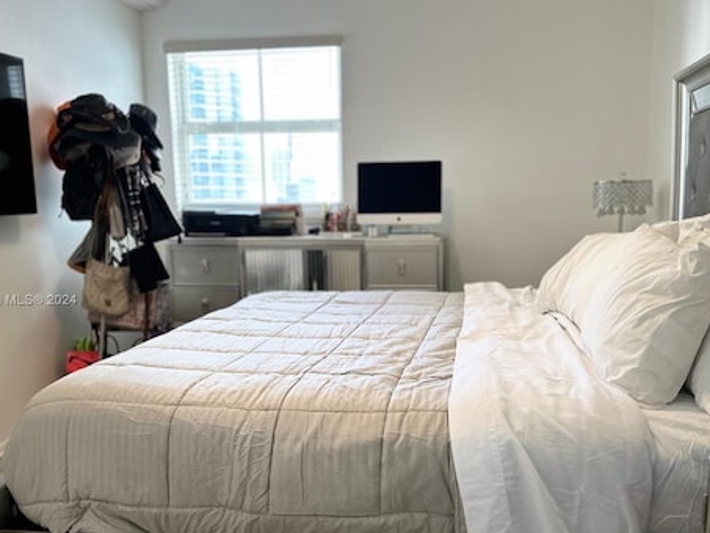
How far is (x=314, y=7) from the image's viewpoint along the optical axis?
432 centimetres

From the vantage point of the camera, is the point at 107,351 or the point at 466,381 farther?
the point at 107,351

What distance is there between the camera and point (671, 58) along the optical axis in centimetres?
355

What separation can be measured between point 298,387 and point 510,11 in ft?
10.6

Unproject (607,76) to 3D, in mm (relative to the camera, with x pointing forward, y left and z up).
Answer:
(4009, -1515, 1139)

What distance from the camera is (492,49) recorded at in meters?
4.12

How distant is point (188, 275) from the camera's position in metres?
4.26

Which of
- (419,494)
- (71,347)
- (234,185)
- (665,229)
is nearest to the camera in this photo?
(419,494)

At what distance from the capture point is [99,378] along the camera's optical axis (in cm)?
175

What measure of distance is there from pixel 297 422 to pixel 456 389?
1.26ft

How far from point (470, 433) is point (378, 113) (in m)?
3.24

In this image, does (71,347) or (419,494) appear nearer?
(419,494)

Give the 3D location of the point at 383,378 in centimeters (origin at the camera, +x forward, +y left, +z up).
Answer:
(170, -7, -29)

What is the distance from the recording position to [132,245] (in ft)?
12.3

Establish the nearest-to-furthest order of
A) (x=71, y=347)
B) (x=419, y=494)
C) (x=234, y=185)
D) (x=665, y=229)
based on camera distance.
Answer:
1. (x=419, y=494)
2. (x=665, y=229)
3. (x=71, y=347)
4. (x=234, y=185)

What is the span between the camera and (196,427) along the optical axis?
60.8 inches

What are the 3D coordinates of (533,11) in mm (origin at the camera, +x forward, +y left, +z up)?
(4055, -1077, 1527)

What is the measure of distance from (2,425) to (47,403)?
181 centimetres

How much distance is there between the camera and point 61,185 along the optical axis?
11.9ft

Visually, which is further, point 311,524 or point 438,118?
point 438,118

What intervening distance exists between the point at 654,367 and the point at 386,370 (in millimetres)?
666

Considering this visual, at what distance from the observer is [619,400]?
4.77 ft

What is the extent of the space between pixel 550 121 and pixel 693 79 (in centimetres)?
142
